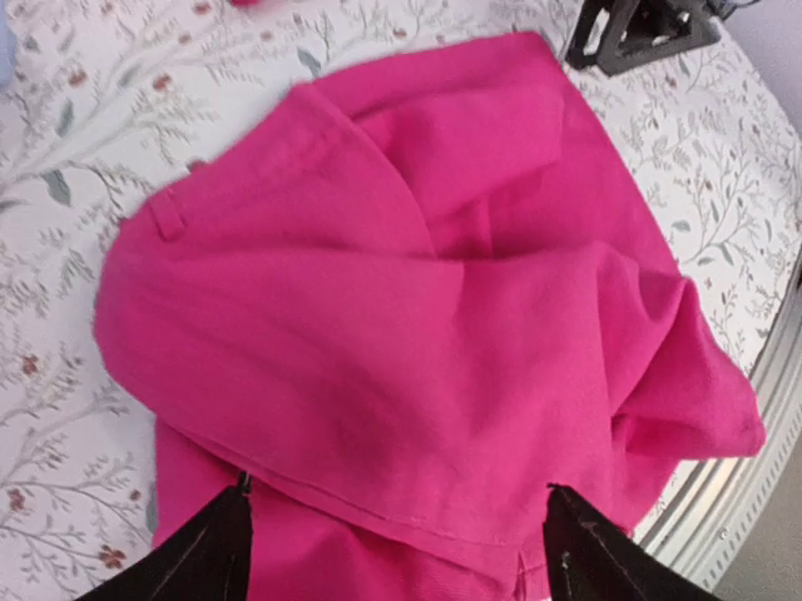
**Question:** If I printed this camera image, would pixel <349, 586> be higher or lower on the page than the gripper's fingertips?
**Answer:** lower

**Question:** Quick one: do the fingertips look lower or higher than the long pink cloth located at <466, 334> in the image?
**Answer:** lower

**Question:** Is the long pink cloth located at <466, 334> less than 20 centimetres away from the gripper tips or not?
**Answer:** yes

